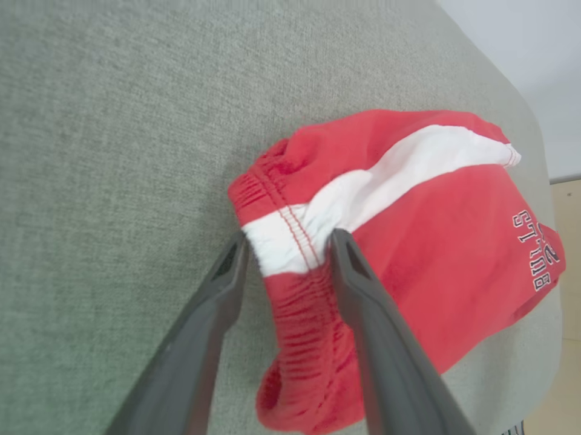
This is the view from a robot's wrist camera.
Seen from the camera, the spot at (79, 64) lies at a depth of 9.9 cm.
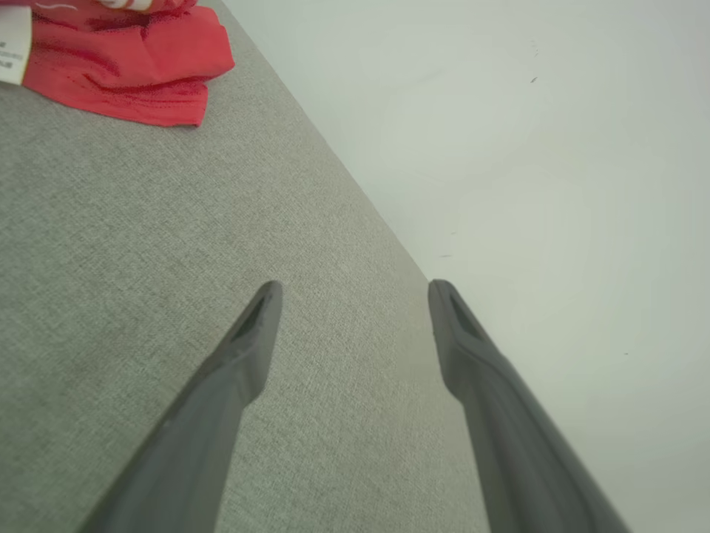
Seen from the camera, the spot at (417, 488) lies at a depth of 24.8 cm.
